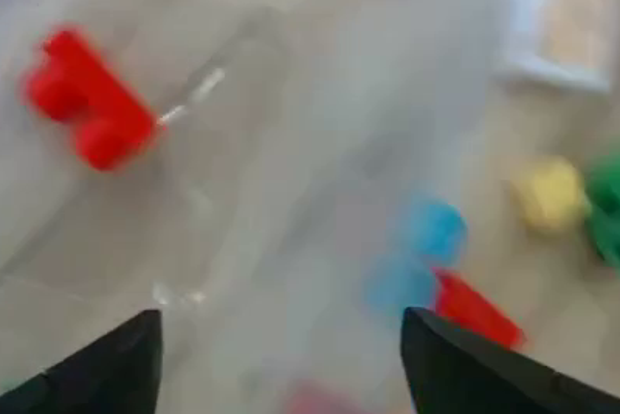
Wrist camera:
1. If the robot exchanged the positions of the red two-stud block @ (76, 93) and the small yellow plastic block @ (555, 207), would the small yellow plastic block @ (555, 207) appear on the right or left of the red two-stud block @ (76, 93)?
left
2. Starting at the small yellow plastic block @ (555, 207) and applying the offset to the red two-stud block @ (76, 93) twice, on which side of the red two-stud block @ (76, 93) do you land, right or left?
left
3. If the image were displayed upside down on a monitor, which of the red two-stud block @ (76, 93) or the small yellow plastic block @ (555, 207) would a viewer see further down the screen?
the red two-stud block
